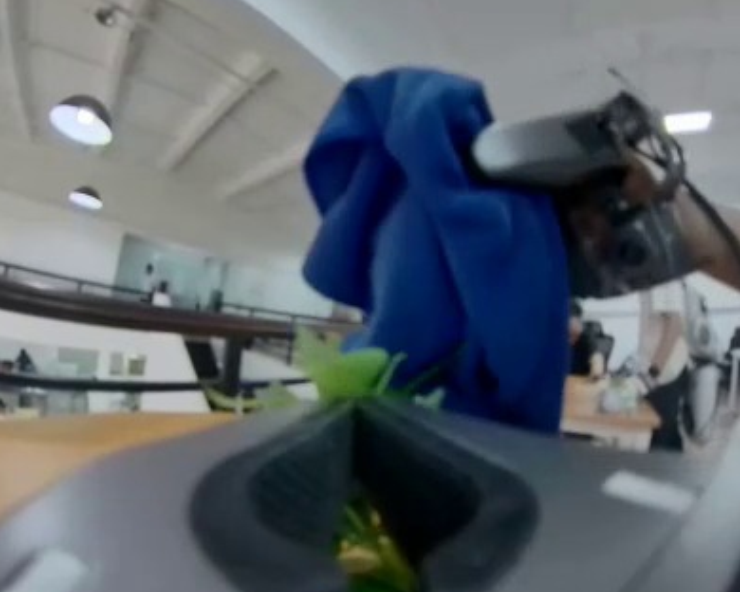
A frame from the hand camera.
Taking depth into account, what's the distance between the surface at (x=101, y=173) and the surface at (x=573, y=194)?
5556 mm
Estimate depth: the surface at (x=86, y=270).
3554 mm
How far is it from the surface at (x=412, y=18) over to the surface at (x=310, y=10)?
511 mm
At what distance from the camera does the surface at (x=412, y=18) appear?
1014 mm
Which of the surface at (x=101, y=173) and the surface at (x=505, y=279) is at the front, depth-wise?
the surface at (x=505, y=279)
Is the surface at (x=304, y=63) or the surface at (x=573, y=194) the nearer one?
the surface at (x=573, y=194)
